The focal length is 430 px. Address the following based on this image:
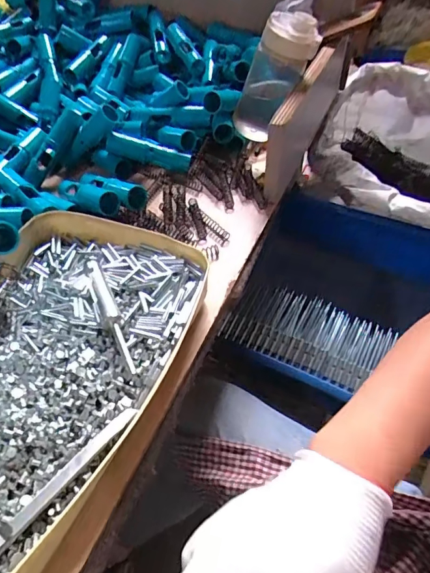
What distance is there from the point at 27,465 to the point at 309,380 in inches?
16.36

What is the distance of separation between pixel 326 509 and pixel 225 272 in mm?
278

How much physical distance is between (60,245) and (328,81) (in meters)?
0.675

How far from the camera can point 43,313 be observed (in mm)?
397

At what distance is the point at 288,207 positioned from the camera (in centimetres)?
74.3

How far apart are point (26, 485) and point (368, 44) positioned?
2470 millimetres

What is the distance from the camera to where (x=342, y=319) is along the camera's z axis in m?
0.702

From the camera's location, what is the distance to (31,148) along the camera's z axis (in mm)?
607

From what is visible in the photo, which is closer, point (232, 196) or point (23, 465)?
point (23, 465)

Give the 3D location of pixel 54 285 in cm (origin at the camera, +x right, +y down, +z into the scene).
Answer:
(-16.7, -0.1, 43.6)

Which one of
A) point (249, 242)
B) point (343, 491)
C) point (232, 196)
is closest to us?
point (343, 491)

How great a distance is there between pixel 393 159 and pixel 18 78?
0.815 m

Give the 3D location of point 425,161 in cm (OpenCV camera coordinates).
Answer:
(48.6, -29.0, 101.8)

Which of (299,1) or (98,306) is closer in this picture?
(98,306)

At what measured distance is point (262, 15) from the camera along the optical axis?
2.853 feet

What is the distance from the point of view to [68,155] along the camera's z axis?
0.626m

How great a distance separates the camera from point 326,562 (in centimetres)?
22.5

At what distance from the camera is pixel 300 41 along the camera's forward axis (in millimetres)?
539

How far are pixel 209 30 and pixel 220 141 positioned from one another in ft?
1.025

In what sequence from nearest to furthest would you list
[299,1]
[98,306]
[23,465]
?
1. [23,465]
2. [98,306]
3. [299,1]

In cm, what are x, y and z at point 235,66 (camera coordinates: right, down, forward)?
(3.2, -34.6, 67.7)

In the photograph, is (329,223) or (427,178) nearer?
(329,223)

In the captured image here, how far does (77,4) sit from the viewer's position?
0.792 meters
